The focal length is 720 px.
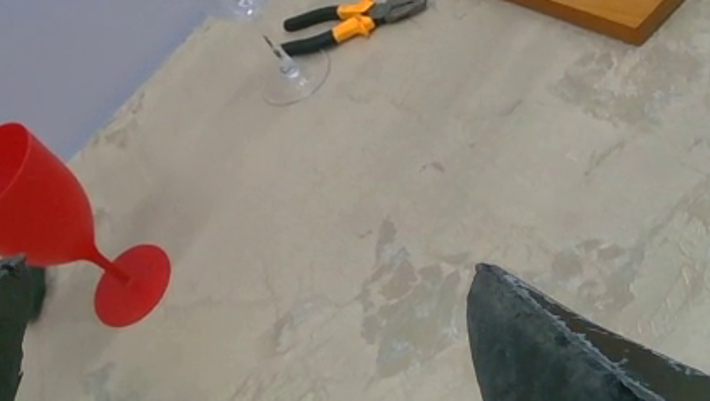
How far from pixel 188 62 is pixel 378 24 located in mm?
215

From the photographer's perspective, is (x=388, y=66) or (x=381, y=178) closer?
(x=381, y=178)

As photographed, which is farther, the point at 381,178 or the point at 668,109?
the point at 381,178

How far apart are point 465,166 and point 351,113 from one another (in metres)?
0.121

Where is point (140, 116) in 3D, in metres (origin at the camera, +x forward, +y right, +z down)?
(0.710, -0.219, -0.085)

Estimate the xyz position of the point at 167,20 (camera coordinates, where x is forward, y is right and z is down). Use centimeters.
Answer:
(74.9, -20.2, -19.2)

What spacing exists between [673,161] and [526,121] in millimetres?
101

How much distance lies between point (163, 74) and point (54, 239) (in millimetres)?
302

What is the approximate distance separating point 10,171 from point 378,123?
0.278 metres

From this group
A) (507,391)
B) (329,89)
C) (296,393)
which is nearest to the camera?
(507,391)

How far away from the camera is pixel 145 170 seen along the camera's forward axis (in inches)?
25.96

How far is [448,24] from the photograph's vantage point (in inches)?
24.03

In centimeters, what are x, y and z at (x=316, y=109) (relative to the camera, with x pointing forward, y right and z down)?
(61.4, -3.5, -7.8)

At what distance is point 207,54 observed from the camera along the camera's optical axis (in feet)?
2.381

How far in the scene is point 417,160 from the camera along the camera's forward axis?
54.0cm

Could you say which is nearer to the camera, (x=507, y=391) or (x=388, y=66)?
(x=507, y=391)

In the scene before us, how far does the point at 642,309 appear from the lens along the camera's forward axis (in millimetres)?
417

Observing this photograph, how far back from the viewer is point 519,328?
121mm

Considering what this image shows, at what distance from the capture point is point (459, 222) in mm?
495

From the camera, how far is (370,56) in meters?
0.627

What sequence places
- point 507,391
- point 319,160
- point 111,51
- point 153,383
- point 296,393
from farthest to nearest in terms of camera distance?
point 111,51
point 319,160
point 153,383
point 296,393
point 507,391

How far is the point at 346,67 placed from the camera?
0.629 metres

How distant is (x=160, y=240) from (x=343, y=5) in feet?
0.887
